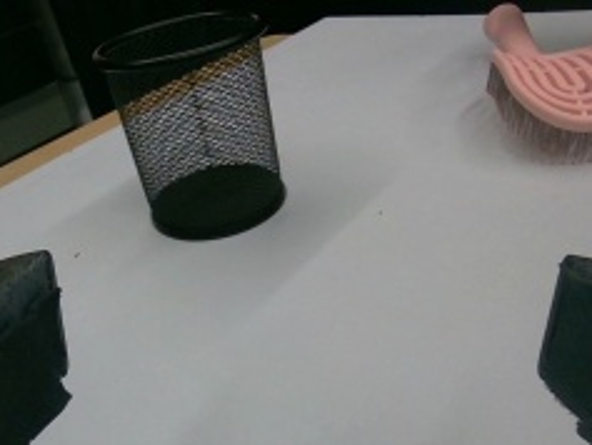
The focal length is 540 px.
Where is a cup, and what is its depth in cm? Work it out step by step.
Position in the image: (196, 118)
Endpoints: (130, 151), (268, 101)
Span in the image = sqrt((268 - 130)^2 + (151 - 101)^2) = 147 px
True span ≈ 7.8 cm
Distance from the camera = focal length * true span / span in the image = 540 * 7.8 / 147 = 28.7 cm
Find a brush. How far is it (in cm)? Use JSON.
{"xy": [570, 83], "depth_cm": 30.3}
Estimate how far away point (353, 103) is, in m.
0.437
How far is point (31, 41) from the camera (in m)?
1.695
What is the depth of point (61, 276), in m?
0.301
